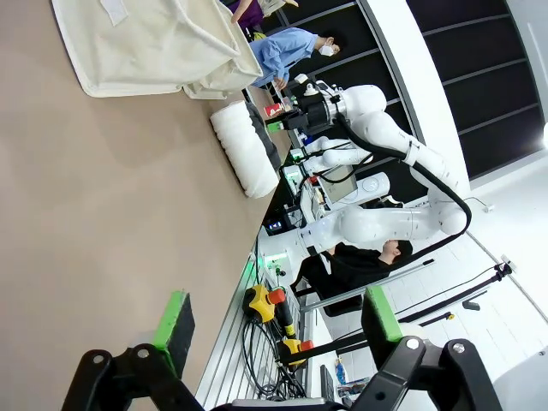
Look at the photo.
<question>Depth to point x=135, y=193, please. Measure in millimetres. Just the number.</question>
<answer>319</answer>
<question>Depth to point x=119, y=204, please. Measure in millimetres. Just the number.</question>
<answer>286</answer>
<question>Depth to point x=367, y=239, please. Measure in millimetres. Just the number.</question>
<answer>947</answer>
<question>Depth to point x=508, y=61, please. Measure in millimetres. Just the number.</question>
<answer>3212</answer>
<question>Depth to point x=165, y=31, please. Measure in millimetres. Just the number.</question>
<answer>260</answer>
<question>Depth to point x=437, y=32, please. Measure in millimetres. Just the number.</question>
<answer>3334</answer>
